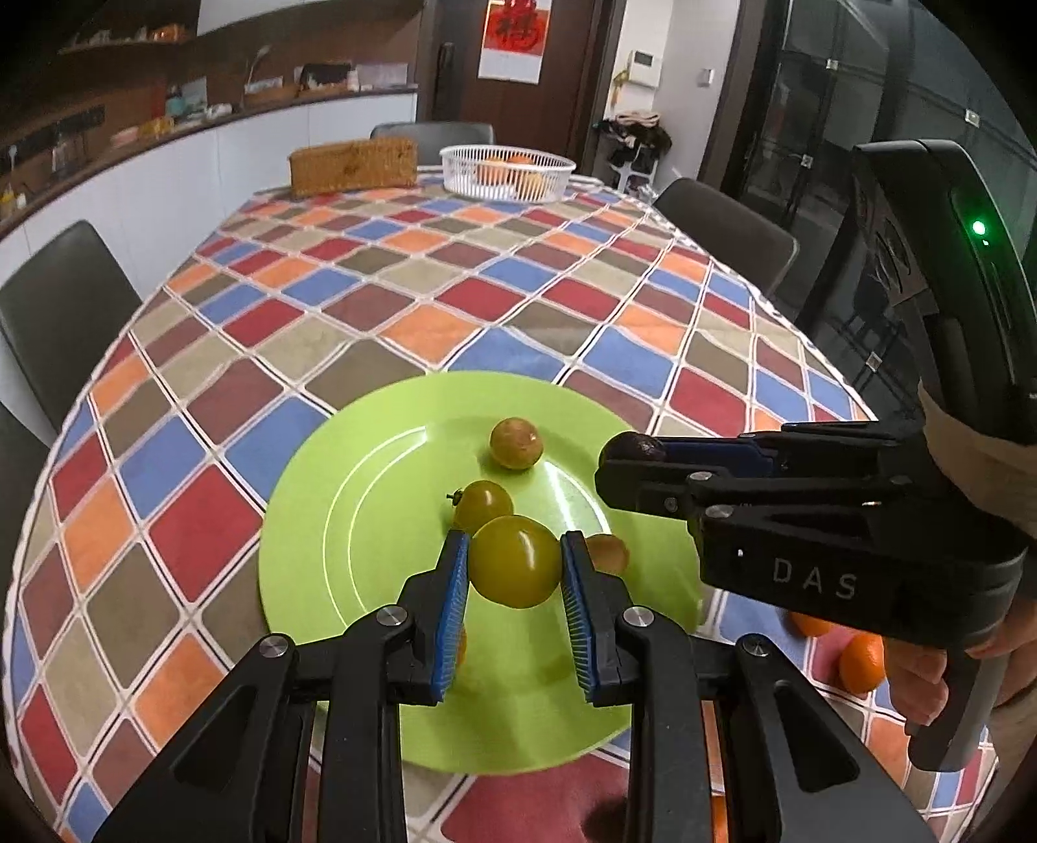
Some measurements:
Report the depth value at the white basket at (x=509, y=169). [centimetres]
roughly 56.8 centimetres

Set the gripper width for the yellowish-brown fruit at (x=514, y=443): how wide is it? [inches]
roughly 1.1 inches

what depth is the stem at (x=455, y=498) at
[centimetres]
roughly 18.9 centimetres

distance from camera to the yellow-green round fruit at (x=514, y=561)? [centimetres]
roughly 10.4 centimetres

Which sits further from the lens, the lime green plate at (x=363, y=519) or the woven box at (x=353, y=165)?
the woven box

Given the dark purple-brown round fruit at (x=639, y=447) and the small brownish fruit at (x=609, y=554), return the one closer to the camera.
the dark purple-brown round fruit

